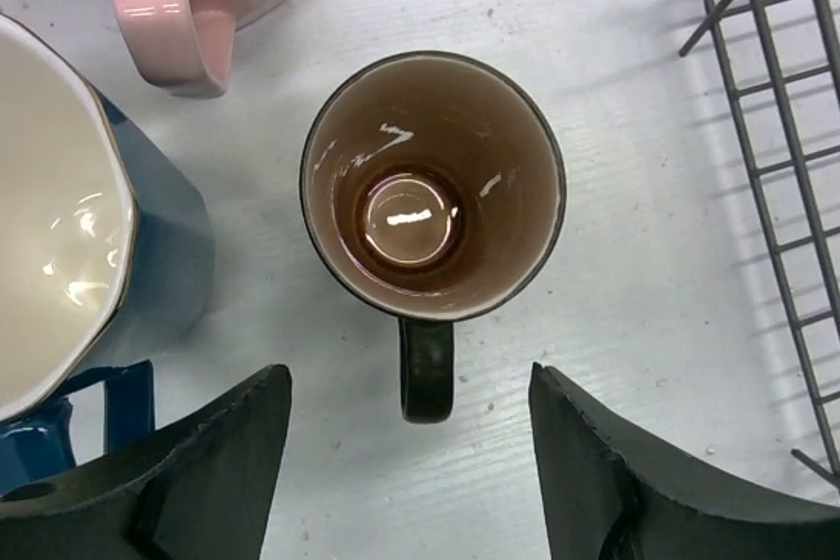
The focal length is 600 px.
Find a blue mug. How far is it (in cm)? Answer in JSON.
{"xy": [79, 237], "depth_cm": 21.0}
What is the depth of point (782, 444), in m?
0.247
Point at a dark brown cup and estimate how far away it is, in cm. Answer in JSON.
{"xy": [433, 175], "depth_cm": 21.7}
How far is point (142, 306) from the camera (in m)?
0.128
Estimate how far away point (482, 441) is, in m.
0.231
